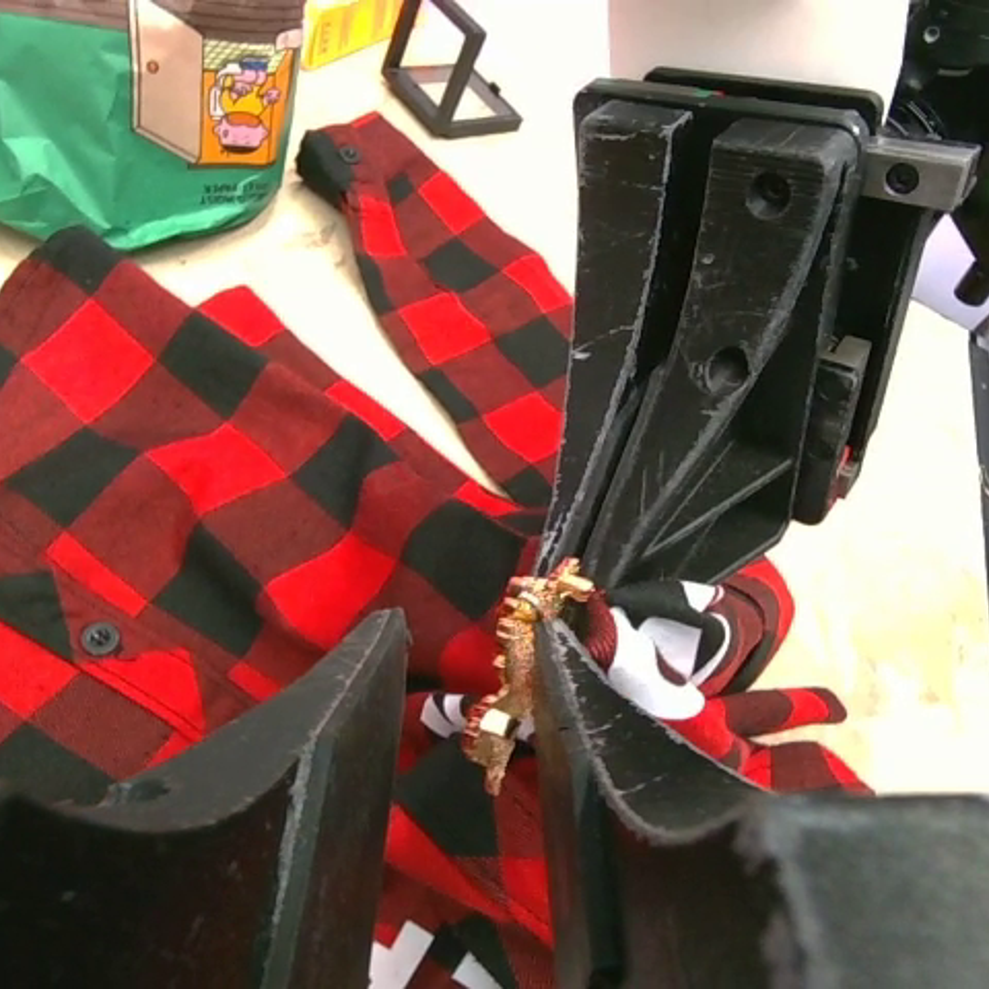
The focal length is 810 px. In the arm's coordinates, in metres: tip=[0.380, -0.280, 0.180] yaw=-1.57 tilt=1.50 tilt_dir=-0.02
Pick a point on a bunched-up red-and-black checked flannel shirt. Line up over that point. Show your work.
Bunched-up red-and-black checked flannel shirt: pixel (120, 509)
Spot straight below the gripper: (346, 849)
Gap right in the image ≈ -0.100 m
Gap up in the image ≈ 0.109 m
Image right, in the arm's axes = (cos(yaw), sin(yaw)) = (cos(-1.57), sin(-1.57)) = (0.001, -1.000)
Image up, in the arm's axes = (-sin(yaw), cos(yaw)) = (1.000, 0.001)
Move = gap right * image right + gap up * image up = -0.100 * (0.001, -1.000) + 0.109 * (1.000, 0.001) = (0.109, 0.100) m
Target = tip + move = (0.380, -0.280) + (0.109, 0.100) = (0.489, -0.180) m
Length of the move = sqrt(0.109^2 + 0.100^2) = 0.148 m
Lined up to begin with (within 0.02 m)? 0.148 >= 0.02, so no
